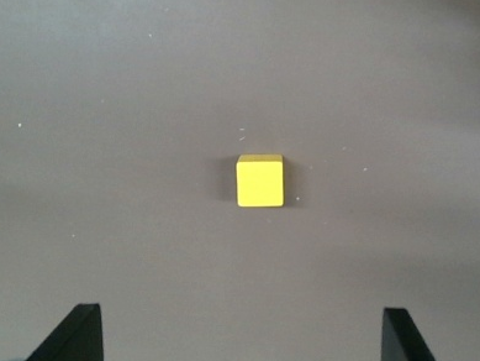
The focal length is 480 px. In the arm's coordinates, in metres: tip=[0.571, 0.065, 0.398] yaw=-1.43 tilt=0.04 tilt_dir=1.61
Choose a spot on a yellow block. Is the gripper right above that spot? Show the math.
Yellow block: pixel (259, 181)
Going straight down, the gripper lands at: (278, 163)
Gap right in the picture ≈ -0.021 m
Gap up in the picture ≈ -0.019 m
Picture right, in the arm's axes = (cos(yaw), sin(yaw)) = (cos(-1.43), sin(-1.43)) = (0.140, -0.990)
Picture up, in the arm's axes = (-sin(yaw), cos(yaw)) = (0.990, 0.140)
Move = gap right * picture right + gap up * picture up = -0.021 * (0.140, -0.990) + (-0.019) * (0.990, 0.140) = (-0.022, 0.018) m
New position = tip + move = (0.571, 0.065) + (-0.022, 0.018) = (0.549, 0.083) m
Distance to move = sqrt((-0.022)^2 + 0.018^2) = 0.028 m
Lined up (within 0.02 m)? 0.028 >= 0.02, so no
